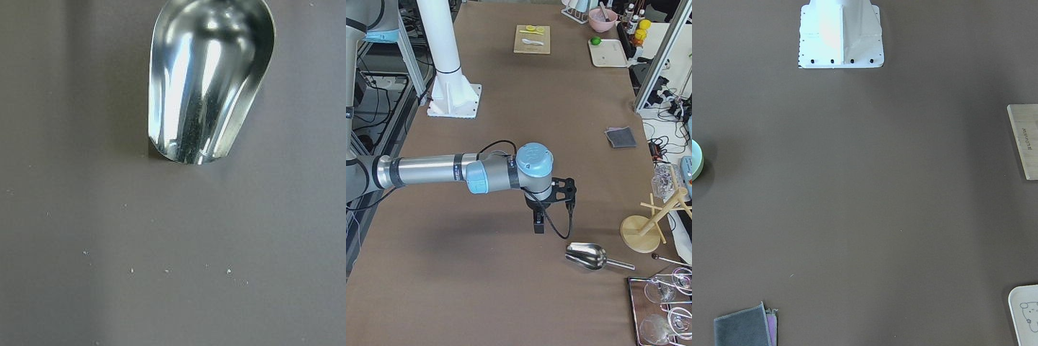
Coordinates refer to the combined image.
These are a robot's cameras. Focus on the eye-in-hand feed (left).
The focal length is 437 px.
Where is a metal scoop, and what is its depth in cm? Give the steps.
Location: (210, 108)
Edge pixels: (152, 43), (271, 58)
Apparent size = sqrt((271 - 152)**2 + (58 - 43)**2) = 120 px
Physical size ~ 9.7 cm
Distance = focal length * physical size / apparent size = 437 * 9.7 / 120 = 35.3 cm
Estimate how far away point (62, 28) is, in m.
0.394
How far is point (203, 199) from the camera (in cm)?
37.3
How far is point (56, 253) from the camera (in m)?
0.373
